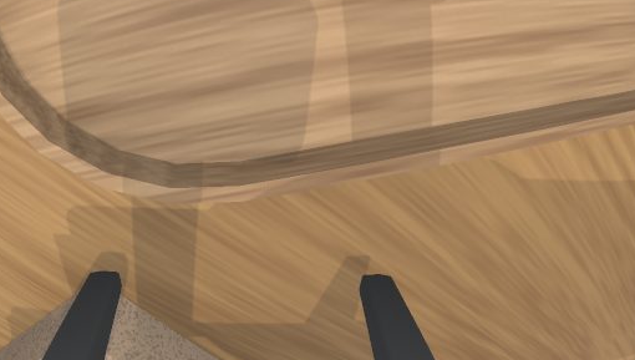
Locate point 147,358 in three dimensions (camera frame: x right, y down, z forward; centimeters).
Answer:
(-4.2, 4.6, 10.0)

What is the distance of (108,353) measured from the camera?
3.57 inches

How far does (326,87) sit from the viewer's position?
3.16 inches

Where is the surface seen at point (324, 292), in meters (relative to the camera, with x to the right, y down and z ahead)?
(0.002, 0.029, 0.114)

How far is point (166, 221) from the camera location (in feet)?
0.313

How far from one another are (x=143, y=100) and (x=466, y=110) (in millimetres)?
63

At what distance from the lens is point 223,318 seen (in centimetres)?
11.5

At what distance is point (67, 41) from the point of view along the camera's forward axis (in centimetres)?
6.8

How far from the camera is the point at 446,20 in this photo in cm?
7.6

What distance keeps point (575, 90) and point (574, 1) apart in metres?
0.020

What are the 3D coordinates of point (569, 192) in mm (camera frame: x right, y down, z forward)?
(69, 4, 108)

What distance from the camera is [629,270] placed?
0.444ft

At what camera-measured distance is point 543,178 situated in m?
0.104

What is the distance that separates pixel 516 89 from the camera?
86 millimetres
